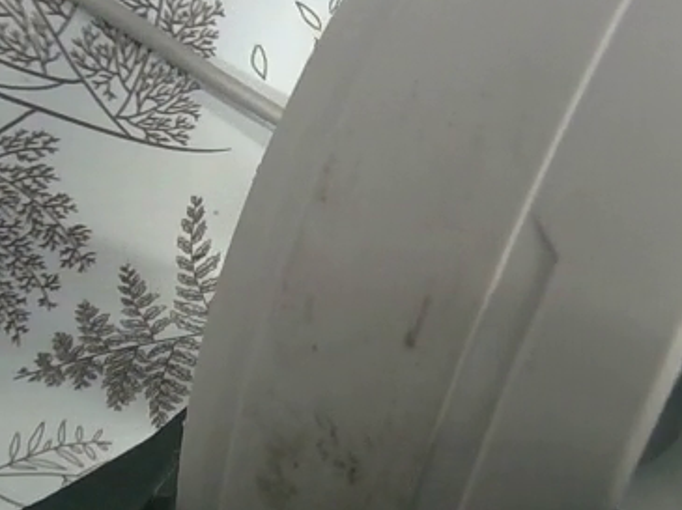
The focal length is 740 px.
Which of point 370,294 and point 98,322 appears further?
point 98,322

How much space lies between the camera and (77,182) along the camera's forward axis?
0.478 ft

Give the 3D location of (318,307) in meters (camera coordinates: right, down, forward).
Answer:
(-0.002, 0.005, 0.068)

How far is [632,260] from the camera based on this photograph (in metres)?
0.06

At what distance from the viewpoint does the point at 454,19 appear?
0.218 feet

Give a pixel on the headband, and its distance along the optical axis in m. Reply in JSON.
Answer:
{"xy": [464, 327], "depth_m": 0.059}

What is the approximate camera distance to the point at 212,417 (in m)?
0.08

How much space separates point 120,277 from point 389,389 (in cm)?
10.9

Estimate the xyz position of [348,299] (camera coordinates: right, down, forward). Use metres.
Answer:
(0.001, 0.004, 0.066)

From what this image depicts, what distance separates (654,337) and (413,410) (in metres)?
0.02

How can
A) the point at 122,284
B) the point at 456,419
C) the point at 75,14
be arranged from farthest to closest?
the point at 122,284
the point at 75,14
the point at 456,419

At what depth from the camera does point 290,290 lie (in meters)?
0.07

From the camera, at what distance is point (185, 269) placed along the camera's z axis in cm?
16.6

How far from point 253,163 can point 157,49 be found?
32 millimetres

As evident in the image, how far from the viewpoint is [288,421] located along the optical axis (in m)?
0.07

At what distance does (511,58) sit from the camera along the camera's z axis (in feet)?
0.20

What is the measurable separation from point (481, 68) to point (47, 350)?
125mm

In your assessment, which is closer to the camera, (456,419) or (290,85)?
(456,419)
